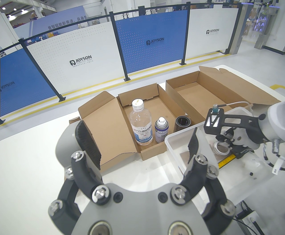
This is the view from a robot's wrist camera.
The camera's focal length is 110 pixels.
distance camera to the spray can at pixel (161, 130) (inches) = 13
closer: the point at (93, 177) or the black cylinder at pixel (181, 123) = point at (93, 177)
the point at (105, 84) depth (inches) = 92
